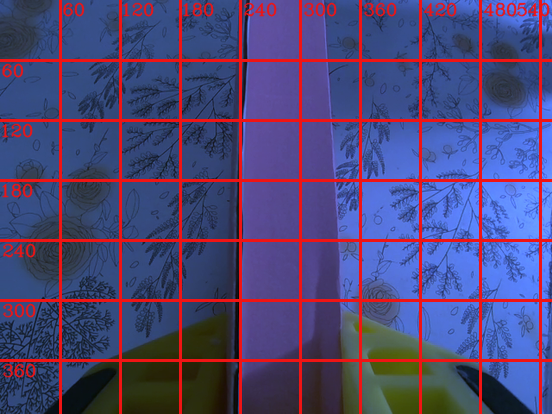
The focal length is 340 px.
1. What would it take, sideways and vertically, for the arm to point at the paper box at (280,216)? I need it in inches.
left: 0.1 / up: 1.3
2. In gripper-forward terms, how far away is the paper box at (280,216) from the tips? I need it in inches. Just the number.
0.2
